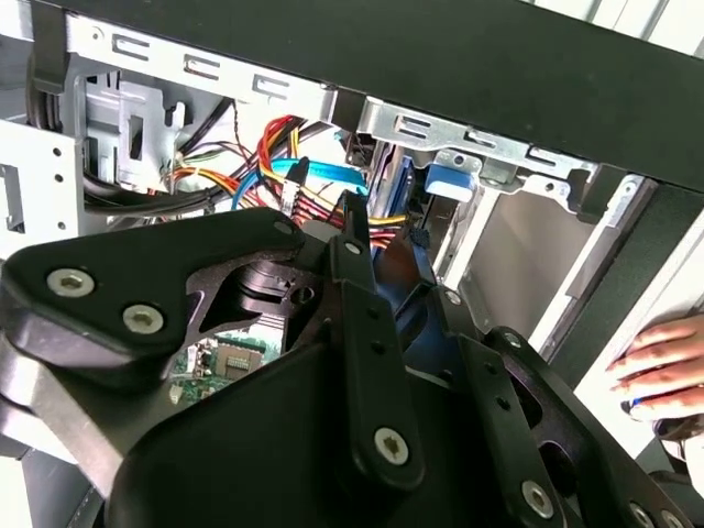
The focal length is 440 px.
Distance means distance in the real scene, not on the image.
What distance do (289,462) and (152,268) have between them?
41mm

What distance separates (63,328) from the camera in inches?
2.42

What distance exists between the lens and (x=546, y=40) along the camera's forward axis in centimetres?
12.8

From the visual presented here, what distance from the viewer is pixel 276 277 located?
0.352 ft

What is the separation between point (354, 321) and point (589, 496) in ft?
0.186

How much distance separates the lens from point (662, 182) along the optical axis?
14.8 centimetres

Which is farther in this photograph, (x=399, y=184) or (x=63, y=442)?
(x=399, y=184)

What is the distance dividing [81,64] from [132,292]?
19.5 cm

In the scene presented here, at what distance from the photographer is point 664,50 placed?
0.423ft

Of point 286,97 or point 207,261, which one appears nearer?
point 207,261

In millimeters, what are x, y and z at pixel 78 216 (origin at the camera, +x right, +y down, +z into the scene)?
(-111, -19, 176)

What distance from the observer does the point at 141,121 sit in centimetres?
26.0

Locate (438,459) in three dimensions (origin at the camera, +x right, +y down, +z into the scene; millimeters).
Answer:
(15, 34, 74)

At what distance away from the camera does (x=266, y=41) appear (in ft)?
0.430

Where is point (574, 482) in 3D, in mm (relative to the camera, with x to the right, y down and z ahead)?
(46, 46, 89)

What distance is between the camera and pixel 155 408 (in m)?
0.067

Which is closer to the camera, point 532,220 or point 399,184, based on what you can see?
point 399,184

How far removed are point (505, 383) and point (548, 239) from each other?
0.172 m

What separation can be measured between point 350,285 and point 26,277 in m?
0.059

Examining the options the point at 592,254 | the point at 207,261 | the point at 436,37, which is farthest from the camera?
the point at 592,254

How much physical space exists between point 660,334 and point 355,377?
41.2cm

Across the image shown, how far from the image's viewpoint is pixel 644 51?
0.129 m

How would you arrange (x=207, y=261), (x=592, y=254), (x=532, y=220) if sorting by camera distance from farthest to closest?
1. (x=532, y=220)
2. (x=592, y=254)
3. (x=207, y=261)
